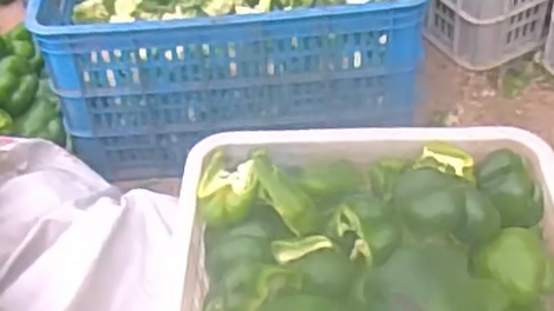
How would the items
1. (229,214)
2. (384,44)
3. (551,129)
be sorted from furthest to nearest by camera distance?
(551,129) > (384,44) > (229,214)

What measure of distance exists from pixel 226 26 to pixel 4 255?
389 mm

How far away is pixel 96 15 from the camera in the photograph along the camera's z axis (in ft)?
3.91

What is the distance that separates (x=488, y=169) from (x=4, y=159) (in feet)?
1.73

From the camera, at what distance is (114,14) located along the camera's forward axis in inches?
46.52

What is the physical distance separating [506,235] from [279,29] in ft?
1.42

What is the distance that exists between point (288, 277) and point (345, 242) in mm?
73

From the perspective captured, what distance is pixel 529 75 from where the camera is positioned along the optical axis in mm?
1317

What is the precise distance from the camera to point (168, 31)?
3.397ft

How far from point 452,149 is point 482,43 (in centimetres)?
53.5

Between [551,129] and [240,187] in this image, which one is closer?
[240,187]

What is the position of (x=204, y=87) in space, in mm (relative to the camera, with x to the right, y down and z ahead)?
(-97, -91, 1101)

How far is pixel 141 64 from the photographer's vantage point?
42.06 inches

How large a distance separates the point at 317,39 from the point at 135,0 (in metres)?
0.30

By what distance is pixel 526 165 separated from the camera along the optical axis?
2.626 feet

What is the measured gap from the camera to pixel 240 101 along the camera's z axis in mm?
1133

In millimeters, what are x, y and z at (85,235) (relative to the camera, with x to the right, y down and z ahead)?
(-200, 84, 864)

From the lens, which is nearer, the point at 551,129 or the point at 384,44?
the point at 384,44

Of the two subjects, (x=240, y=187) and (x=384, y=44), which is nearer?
(x=240, y=187)

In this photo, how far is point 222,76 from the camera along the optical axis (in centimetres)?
109.1

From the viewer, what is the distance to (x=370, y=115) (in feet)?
3.75

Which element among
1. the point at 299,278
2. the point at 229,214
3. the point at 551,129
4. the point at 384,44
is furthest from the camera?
the point at 551,129

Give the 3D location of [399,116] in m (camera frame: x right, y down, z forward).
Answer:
(0.168, -0.054, 1.142)
